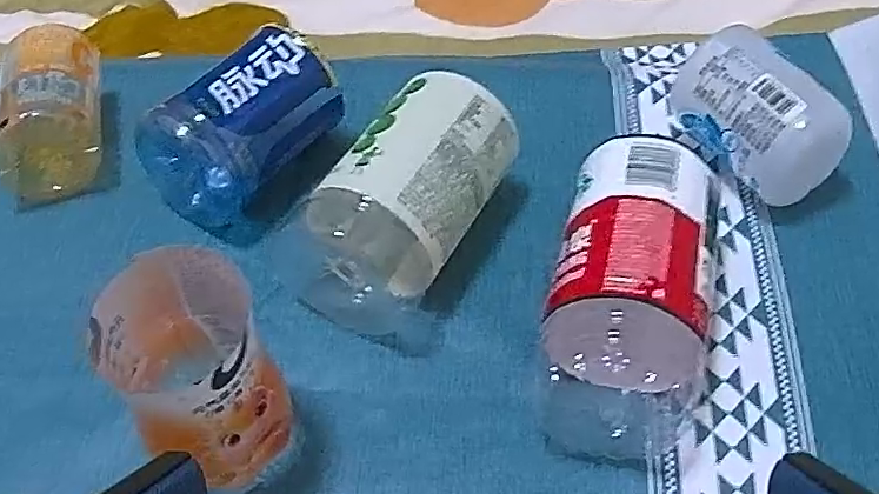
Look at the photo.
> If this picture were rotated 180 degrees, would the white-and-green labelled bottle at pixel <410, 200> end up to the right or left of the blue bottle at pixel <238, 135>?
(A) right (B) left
B
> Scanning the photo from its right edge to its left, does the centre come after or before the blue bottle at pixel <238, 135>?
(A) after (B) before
B
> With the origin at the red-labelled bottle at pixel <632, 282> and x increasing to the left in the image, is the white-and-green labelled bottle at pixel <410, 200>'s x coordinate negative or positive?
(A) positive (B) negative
A
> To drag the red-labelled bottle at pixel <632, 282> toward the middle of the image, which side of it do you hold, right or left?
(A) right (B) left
B
